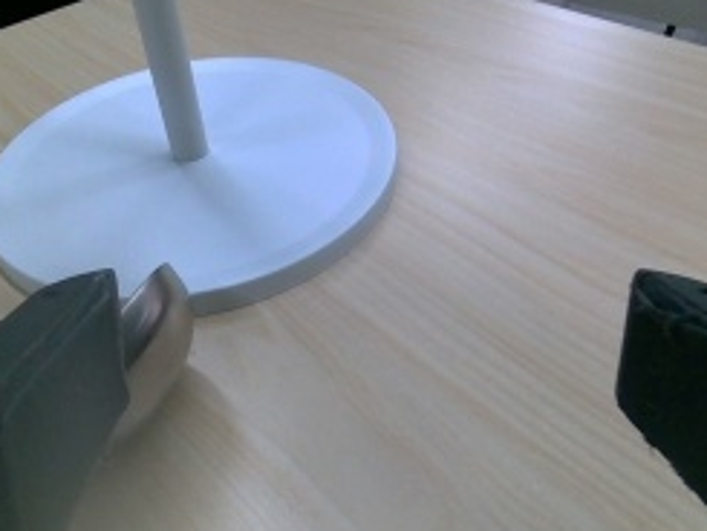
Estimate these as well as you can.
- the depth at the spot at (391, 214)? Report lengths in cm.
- It's about 29.1cm away.
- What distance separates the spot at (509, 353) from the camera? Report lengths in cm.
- Approximately 23.2cm.
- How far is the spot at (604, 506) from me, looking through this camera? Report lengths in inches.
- Close to 7.5in.
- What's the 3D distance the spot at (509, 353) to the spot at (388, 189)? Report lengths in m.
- The distance is about 0.099m.
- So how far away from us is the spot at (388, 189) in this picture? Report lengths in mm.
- I'd estimate 291mm.
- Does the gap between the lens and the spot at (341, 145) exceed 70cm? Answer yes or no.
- no
